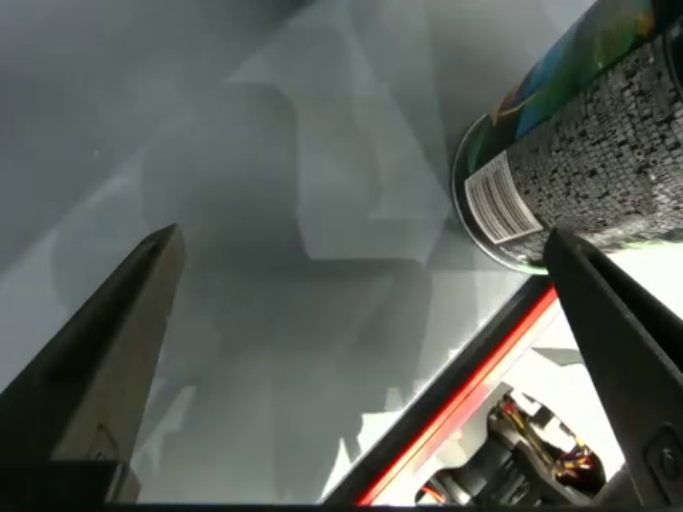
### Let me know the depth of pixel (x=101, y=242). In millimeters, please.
Pixel (x=101, y=242) sits about 164 millimeters away.

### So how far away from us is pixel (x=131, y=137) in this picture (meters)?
0.169 meters.

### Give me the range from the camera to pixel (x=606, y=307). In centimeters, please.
Roughly 9.9 centimeters from the viewpoint.

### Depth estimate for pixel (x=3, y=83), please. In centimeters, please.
Approximately 16.9 centimeters.

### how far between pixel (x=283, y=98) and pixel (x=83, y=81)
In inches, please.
Somewhere around 2.9 inches.

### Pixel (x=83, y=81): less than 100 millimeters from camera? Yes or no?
No

